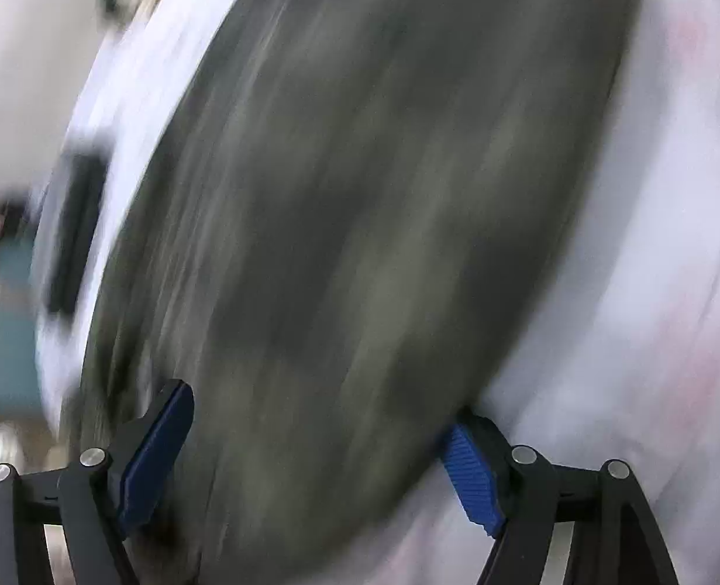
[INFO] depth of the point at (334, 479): 0.116 m
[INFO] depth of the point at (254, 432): 0.139 m
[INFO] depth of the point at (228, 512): 0.145 m
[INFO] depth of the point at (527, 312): 0.091 m
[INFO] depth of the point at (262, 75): 0.151 m
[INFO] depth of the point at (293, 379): 0.129 m
